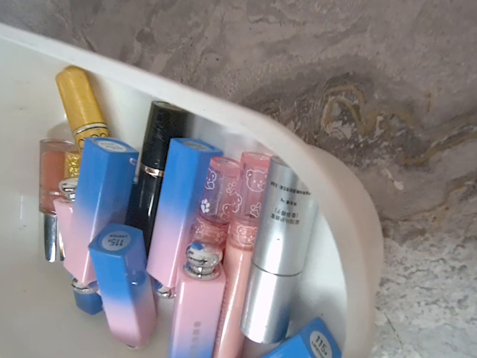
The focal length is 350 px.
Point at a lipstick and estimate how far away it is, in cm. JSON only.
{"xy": [289, 204], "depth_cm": 14.0}
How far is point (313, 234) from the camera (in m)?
0.156
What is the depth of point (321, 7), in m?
0.150
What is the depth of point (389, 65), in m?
0.139
